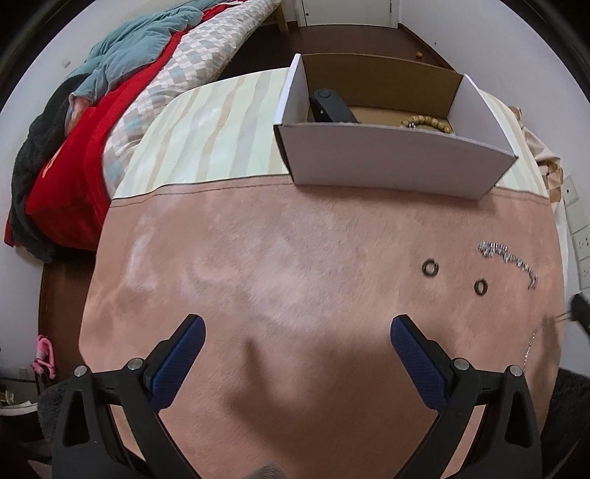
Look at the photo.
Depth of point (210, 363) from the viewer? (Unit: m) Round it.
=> about 0.15 metres
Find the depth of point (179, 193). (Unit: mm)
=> about 210 millimetres
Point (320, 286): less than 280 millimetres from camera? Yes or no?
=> yes
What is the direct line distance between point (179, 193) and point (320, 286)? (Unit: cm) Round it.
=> about 17 centimetres
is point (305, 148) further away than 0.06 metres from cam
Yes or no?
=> yes
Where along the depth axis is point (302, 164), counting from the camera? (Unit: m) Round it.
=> about 0.16 metres
